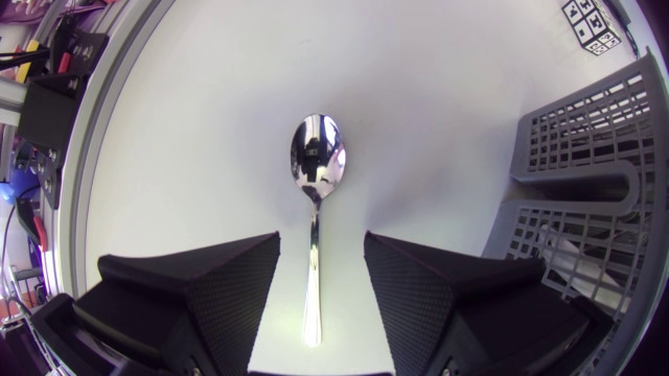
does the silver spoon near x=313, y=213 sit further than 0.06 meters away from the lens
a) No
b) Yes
b

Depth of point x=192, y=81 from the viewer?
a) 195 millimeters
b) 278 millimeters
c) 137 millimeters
c

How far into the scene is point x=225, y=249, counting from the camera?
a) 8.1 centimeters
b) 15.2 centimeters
a

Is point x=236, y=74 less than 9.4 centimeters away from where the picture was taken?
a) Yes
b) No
b

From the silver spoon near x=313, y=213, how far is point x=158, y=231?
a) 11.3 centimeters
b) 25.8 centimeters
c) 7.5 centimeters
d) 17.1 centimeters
a

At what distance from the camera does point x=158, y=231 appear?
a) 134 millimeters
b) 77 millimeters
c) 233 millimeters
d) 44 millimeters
a

